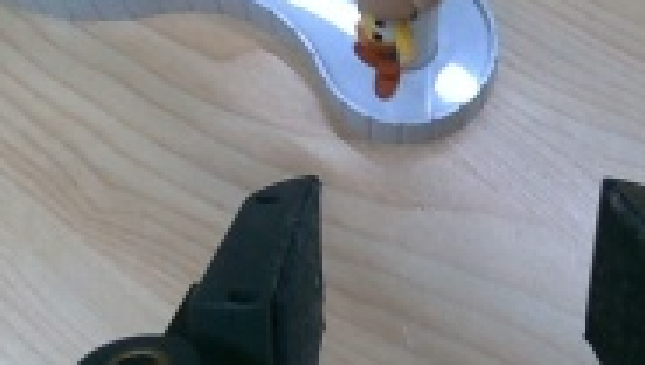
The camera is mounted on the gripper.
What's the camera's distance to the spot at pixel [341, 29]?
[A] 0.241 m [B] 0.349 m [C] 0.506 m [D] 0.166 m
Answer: [A] 0.241 m
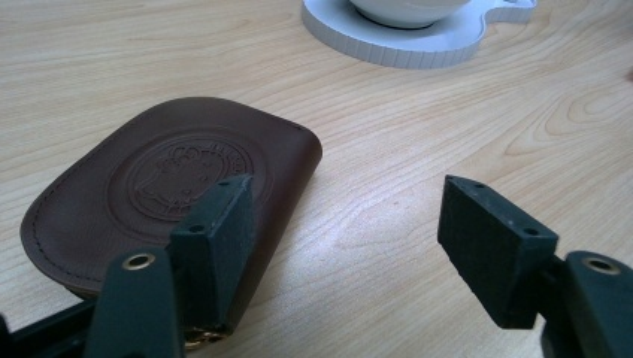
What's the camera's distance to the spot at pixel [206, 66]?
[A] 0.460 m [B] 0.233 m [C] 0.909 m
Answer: [B] 0.233 m
